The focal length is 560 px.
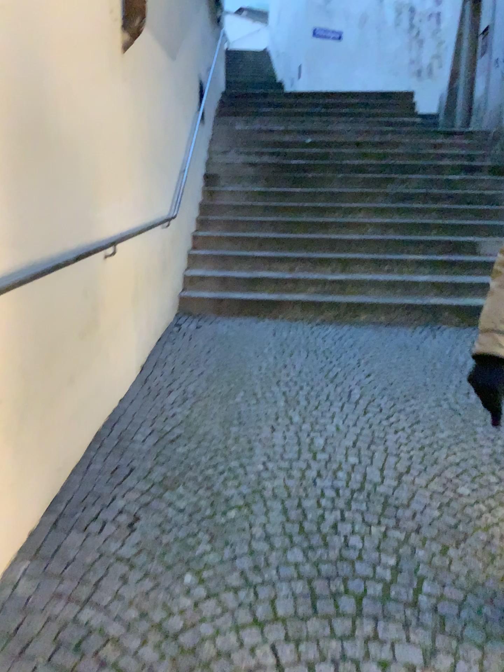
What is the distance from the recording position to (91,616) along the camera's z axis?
149cm

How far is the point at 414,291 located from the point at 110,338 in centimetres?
315

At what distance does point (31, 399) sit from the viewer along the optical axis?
69.2 inches

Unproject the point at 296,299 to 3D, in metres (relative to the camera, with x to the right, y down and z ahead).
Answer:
(0.39, -0.25, 4.80)

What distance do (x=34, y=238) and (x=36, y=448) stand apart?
2.21ft

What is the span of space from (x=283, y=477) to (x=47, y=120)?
5.14ft

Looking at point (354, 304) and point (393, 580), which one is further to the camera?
point (354, 304)

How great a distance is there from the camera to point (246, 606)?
156 cm

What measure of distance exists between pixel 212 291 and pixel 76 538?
3.21 metres

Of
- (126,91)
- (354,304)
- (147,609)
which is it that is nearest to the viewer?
(147,609)

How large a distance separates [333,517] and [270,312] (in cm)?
277

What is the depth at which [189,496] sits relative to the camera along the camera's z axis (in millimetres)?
2078

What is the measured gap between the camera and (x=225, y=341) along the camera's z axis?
3.96 meters

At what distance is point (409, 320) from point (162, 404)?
2.45 m

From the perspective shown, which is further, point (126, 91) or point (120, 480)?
point (126, 91)

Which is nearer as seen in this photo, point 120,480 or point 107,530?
point 107,530

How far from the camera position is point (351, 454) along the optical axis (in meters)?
2.45

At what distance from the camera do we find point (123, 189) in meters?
2.73

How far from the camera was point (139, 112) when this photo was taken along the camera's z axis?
3012 mm

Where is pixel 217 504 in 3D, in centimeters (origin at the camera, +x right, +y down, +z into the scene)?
(-12, 64, 204)

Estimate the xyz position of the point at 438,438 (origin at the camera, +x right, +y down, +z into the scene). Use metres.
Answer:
(0.88, 0.51, 2.61)

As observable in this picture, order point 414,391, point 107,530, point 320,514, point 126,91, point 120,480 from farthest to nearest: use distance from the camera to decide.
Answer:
1. point 414,391
2. point 126,91
3. point 120,480
4. point 320,514
5. point 107,530

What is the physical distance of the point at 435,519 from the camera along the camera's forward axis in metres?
2.00
